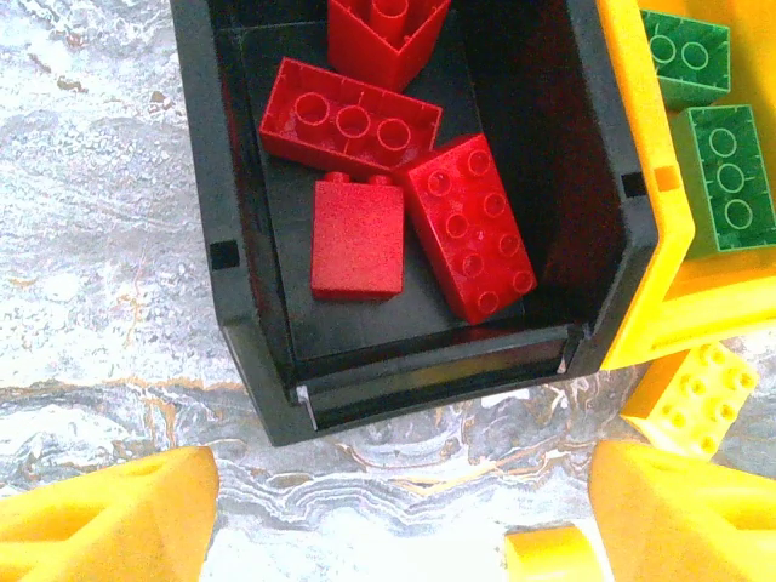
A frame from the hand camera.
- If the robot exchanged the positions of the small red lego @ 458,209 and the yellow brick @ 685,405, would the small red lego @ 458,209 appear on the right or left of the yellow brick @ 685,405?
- right
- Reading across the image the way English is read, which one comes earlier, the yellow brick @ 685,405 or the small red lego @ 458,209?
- the small red lego
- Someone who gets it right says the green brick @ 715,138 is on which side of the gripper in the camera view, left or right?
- right
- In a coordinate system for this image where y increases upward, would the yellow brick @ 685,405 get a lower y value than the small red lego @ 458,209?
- yes
